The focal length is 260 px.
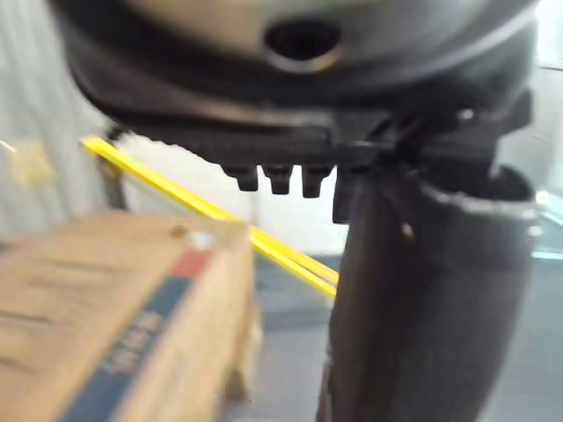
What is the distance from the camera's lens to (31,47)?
0.715 metres

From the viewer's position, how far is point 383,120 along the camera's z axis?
0.051 m

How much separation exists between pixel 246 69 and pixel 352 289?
0.051 meters

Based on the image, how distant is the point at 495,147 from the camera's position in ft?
0.166

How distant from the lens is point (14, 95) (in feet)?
2.274

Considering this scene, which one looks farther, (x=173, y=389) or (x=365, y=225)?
(x=173, y=389)

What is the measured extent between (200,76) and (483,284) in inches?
2.41

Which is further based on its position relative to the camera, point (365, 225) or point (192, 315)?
point (192, 315)

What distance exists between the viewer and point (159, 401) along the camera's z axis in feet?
1.297

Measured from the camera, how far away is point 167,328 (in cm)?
47.7

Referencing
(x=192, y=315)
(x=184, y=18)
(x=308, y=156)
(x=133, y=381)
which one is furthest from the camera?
(x=192, y=315)

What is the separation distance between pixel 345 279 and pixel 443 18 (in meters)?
0.054

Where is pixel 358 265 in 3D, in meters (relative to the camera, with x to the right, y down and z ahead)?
(0.015, 0.009, 0.061)

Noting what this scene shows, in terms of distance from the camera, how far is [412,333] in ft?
0.174

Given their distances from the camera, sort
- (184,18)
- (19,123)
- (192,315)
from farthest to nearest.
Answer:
1. (19,123)
2. (192,315)
3. (184,18)

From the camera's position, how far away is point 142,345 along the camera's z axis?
440 millimetres

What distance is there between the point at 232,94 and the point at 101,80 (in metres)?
0.023

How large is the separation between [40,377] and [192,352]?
0.224 metres

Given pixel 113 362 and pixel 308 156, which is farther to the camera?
pixel 113 362

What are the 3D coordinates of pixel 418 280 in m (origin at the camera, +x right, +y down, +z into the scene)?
(0.024, 0.010, 0.050)

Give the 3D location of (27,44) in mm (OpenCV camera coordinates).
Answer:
(-743, -511, 704)

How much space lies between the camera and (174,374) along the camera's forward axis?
44.3 centimetres
